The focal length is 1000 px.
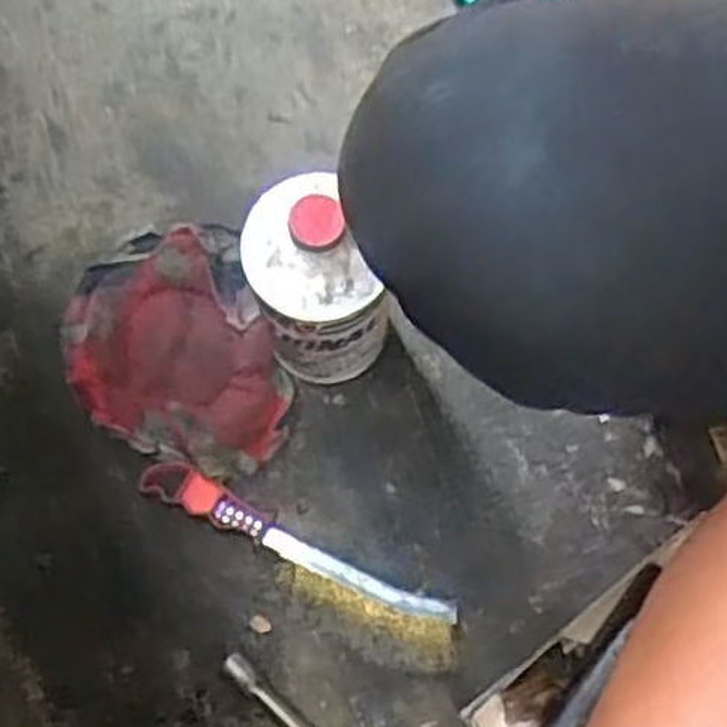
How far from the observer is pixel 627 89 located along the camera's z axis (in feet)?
0.928

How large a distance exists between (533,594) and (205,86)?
450 millimetres

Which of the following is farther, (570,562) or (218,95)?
(218,95)

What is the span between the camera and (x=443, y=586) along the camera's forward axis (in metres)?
0.688

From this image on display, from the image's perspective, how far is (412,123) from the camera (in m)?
0.299

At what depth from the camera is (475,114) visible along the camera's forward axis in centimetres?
28.5

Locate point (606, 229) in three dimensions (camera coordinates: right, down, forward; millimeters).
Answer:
(71, -39, 292)

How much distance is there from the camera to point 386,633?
2.169 ft

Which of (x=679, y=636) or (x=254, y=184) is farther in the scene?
(x=254, y=184)

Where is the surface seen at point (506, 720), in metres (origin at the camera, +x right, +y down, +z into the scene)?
(0.092, 0.229, 0.646)

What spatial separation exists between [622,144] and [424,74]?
63 mm

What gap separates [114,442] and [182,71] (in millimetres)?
291

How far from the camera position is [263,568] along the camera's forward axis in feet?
2.234

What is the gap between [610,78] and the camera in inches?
11.15

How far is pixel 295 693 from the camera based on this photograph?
0.669m

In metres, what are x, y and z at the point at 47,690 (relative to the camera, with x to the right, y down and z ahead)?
(-0.210, 0.217, 0.671)

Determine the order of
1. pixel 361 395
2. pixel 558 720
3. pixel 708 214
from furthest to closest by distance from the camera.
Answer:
1. pixel 361 395
2. pixel 558 720
3. pixel 708 214

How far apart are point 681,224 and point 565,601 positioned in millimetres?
444

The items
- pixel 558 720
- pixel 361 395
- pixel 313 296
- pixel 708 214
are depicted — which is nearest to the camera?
pixel 708 214

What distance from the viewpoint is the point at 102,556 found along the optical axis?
2.273 ft

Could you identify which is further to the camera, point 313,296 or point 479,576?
point 479,576

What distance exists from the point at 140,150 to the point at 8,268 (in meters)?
0.131

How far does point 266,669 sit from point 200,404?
18.5cm
